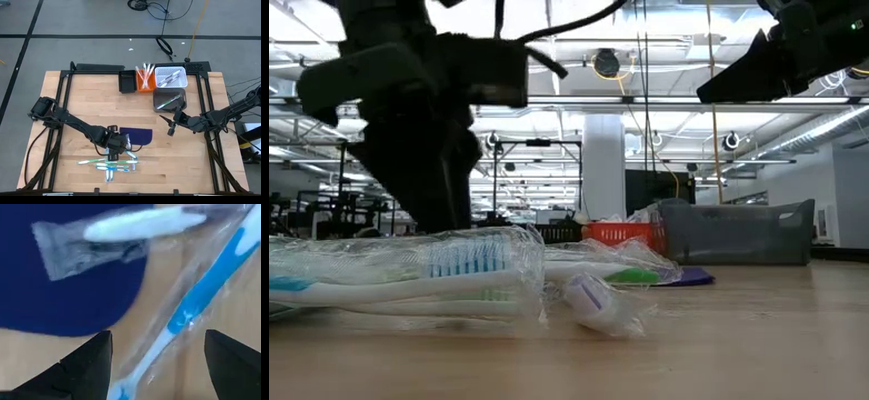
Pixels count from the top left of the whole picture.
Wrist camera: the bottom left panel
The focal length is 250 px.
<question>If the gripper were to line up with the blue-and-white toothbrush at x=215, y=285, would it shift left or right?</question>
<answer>right</answer>
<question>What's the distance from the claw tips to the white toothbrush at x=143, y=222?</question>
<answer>about 5.9 cm</answer>
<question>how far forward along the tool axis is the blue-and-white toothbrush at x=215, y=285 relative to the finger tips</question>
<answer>about 2.6 cm</answer>
